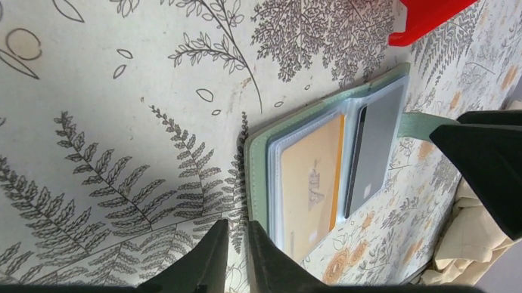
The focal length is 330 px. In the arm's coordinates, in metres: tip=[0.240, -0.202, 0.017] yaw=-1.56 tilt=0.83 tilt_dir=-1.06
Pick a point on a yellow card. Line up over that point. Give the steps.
Yellow card: at (311, 158)
Spot straight below the gripper: (222, 215)
Gap right in the picture ≈ 0.051 m
Gap up in the picture ≈ 0.018 m
Picture right, in the arm's axes = (cos(yaw), sin(yaw)) = (cos(-1.56), sin(-1.56)) = (0.011, -1.000)
Picture up, in the arm's axes = (-sin(yaw), cos(yaw)) = (1.000, 0.011)
Move = gap right * picture right + gap up * picture up = 0.051 * (0.011, -1.000) + 0.018 * (1.000, 0.011) = (0.019, -0.051) m
New position = tip + move = (0.240, -0.202) + (0.019, -0.051) = (0.259, -0.253) m
Length of the move = sqrt(0.019^2 + (-0.051)^2) = 0.054 m
Already lined up (within 0.02 m)? 0.054 >= 0.02, so no
